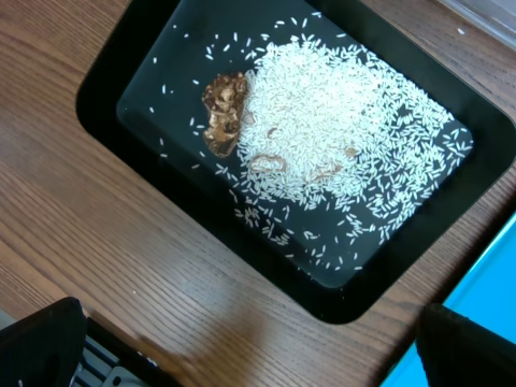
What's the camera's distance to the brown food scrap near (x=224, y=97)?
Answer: Around 25.4 centimetres.
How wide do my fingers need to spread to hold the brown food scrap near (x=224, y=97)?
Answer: 2.5 centimetres wide.
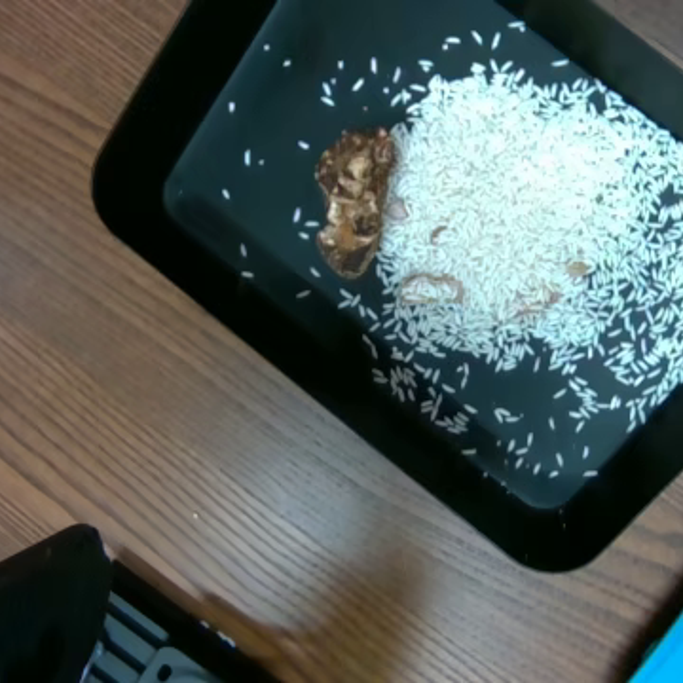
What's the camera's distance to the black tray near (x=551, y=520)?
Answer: Around 28.8 centimetres.
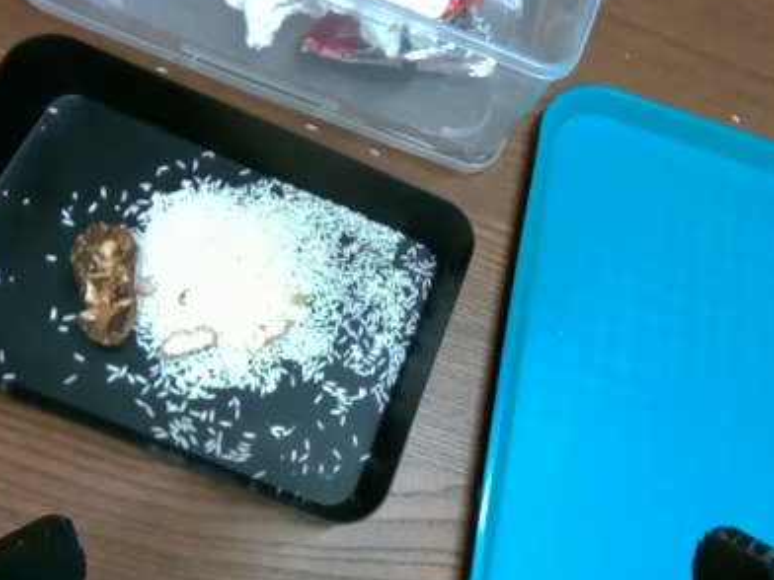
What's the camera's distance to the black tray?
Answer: Around 37.0 centimetres.
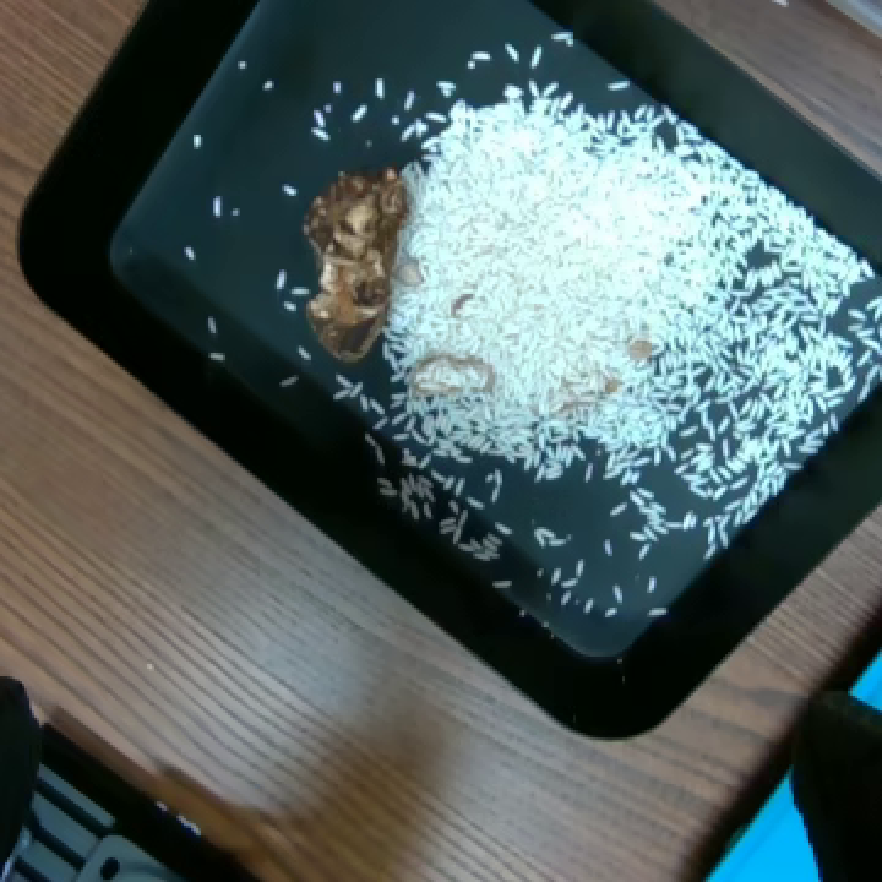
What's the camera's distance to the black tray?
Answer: Around 28.9 centimetres.
